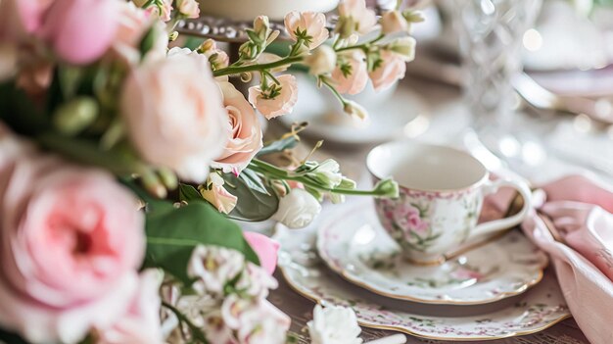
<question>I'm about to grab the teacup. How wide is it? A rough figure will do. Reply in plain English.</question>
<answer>Probably around 8 cm.</answer>
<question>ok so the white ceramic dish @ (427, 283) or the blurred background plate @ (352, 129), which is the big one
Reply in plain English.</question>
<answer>The white ceramic dish is the larger one.</answer>
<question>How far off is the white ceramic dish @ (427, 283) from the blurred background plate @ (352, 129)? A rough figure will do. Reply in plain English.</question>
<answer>I'd say 28 cm.</answer>
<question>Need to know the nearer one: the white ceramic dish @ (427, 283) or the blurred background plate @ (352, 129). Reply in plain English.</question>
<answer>Going with the white ceramic dish.</answer>
